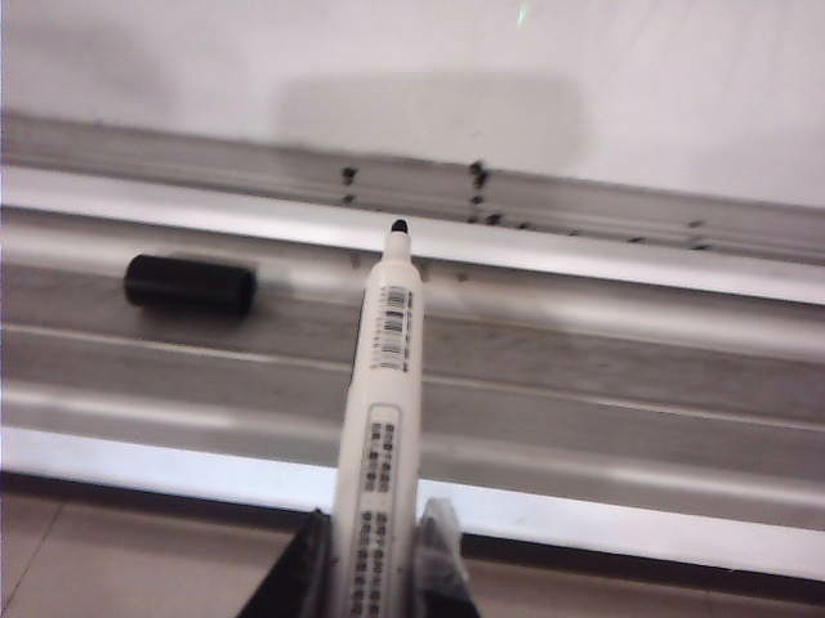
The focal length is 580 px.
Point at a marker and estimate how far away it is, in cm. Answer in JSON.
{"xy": [383, 426], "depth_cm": 10.8}
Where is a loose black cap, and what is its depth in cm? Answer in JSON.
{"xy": [190, 282], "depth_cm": 16.4}
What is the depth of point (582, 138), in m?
0.156
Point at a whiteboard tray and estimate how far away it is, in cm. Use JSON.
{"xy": [618, 388], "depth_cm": 15.9}
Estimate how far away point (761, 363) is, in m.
0.170
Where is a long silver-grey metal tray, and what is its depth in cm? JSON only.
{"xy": [540, 374], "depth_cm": 16.1}
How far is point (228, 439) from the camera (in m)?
0.140
